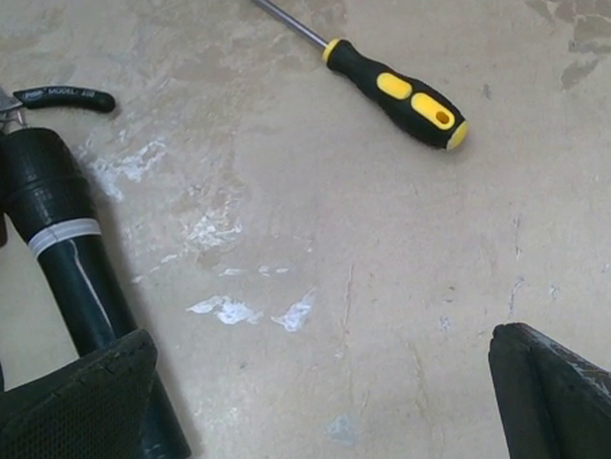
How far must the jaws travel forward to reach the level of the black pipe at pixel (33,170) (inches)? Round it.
Approx. 6 inches

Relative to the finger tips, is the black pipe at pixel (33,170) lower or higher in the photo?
Higher

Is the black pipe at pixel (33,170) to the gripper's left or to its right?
Left

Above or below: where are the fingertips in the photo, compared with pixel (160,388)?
Above

